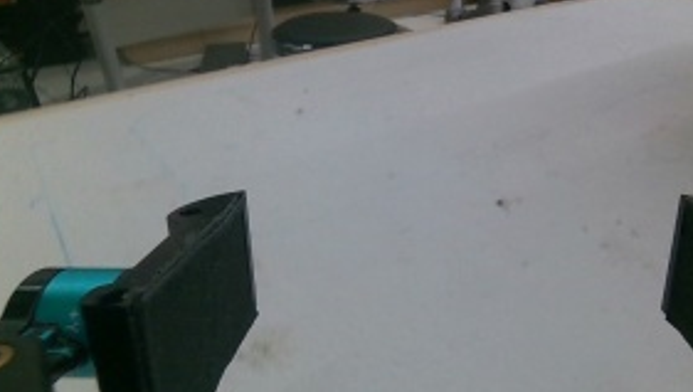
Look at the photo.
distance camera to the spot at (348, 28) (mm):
1372
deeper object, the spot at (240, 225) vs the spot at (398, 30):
spot at (398, 30)
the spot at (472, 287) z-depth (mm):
192
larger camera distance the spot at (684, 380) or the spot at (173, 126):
spot at (173, 126)
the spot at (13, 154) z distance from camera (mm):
307
